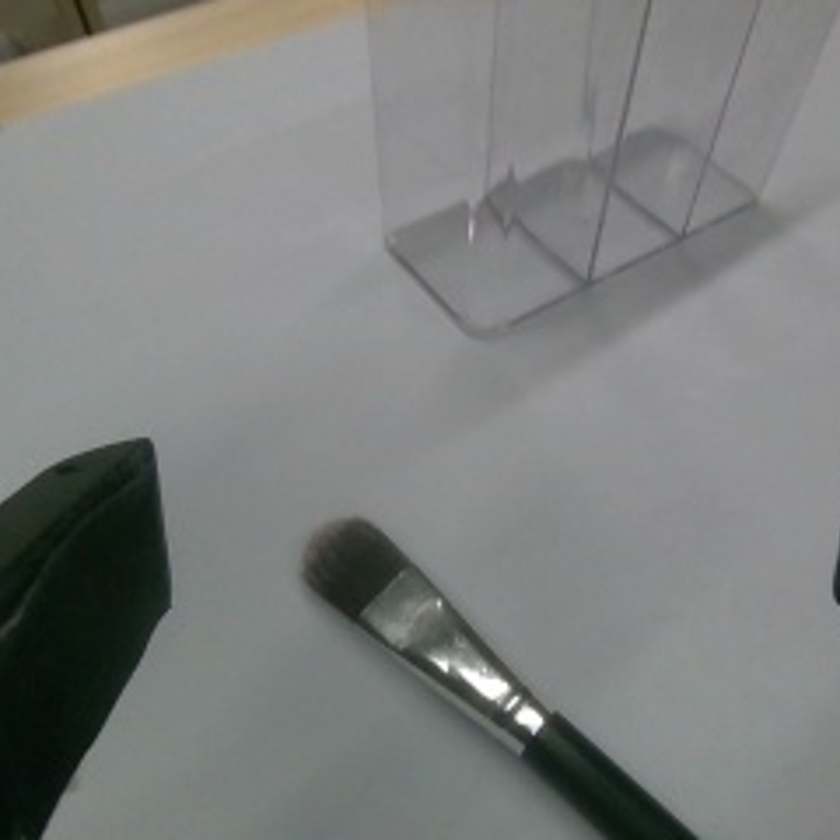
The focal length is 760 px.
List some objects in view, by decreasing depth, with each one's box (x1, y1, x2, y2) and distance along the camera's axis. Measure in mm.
clear plastic organizer: [368, 0, 840, 336]; 185 mm
black makeup brush: [304, 518, 693, 840]; 180 mm

